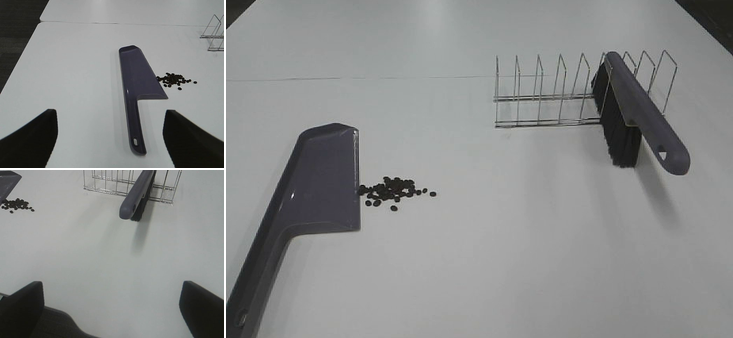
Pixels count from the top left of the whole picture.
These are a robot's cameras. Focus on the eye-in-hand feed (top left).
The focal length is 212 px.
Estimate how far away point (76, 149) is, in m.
0.340
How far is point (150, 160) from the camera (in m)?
0.337
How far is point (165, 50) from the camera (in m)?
0.518
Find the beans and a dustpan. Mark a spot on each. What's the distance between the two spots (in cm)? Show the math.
Beans: pixel (174, 79), depth ≈ 44.9 cm
Dustpan: pixel (136, 73), depth ≈ 44.1 cm
Difference across the image ≈ 8.0 cm
Depth difference = 44.9 − 44.1 = 0.8 cm
Total distance = √(difference across the image² + depth difference²) = √(8.0² + 0.8²) = 8.0 cm
